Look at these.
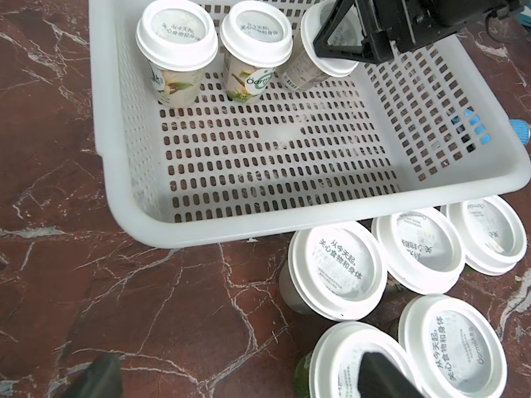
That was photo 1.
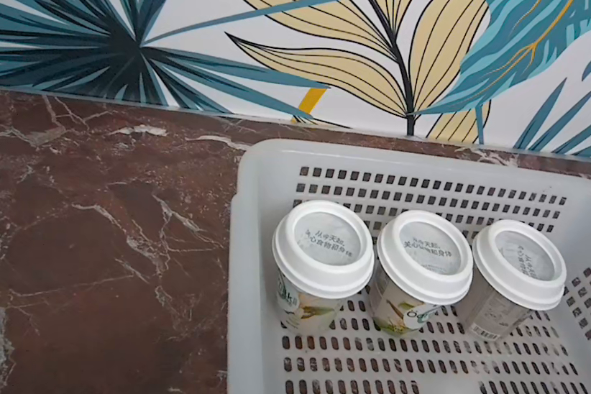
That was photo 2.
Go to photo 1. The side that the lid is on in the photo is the left.
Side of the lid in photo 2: right.
